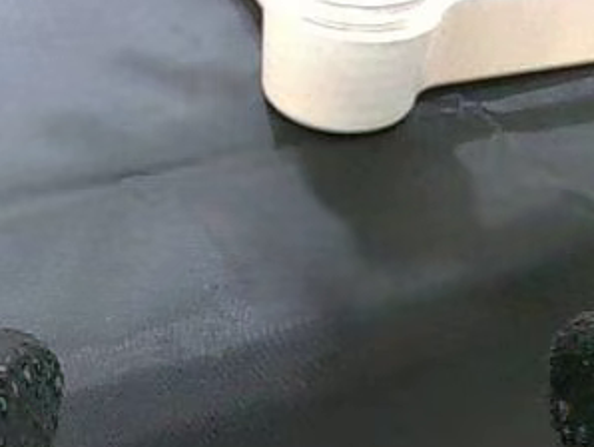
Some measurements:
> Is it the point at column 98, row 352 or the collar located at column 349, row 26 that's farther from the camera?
The collar located at column 349, row 26
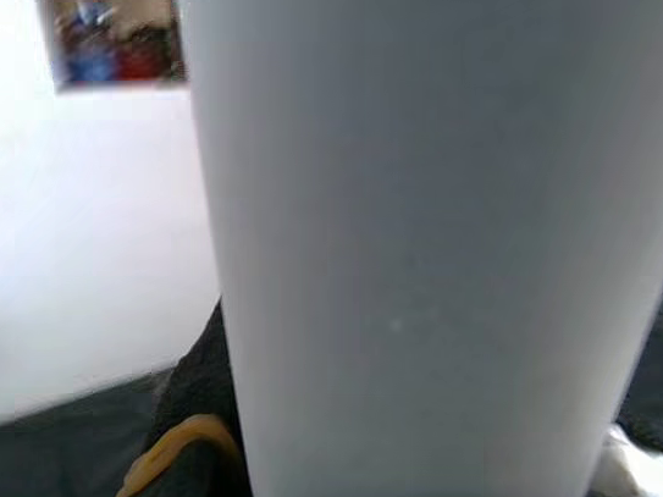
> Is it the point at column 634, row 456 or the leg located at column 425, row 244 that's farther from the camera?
The point at column 634, row 456
